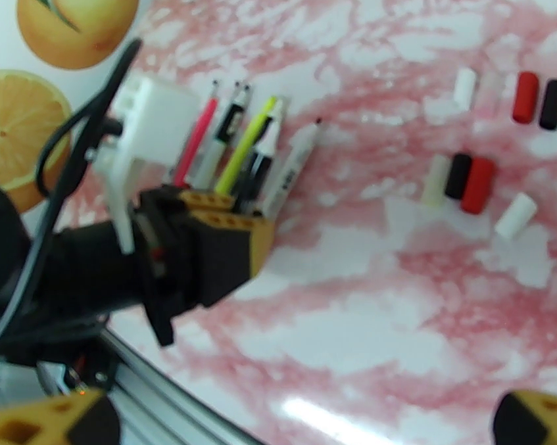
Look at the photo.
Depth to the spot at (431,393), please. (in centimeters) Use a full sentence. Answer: The estimated depth of the spot at (431,393) from the camera is 26.2 cm.
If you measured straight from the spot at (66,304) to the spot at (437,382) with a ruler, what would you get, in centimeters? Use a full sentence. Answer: The estimated distance from the spot at (437,382) to the spot at (66,304) is 23.4 cm.
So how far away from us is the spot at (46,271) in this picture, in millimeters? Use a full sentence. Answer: Seen from the camera, the spot at (46,271) lies at a depth of 217 mm.
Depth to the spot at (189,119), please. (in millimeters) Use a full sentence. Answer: In this image, the depth of the spot at (189,119) is roughly 219 mm.
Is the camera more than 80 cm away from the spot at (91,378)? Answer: Nope
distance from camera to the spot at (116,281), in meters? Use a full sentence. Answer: From the lens, the spot at (116,281) is about 0.235 m away.
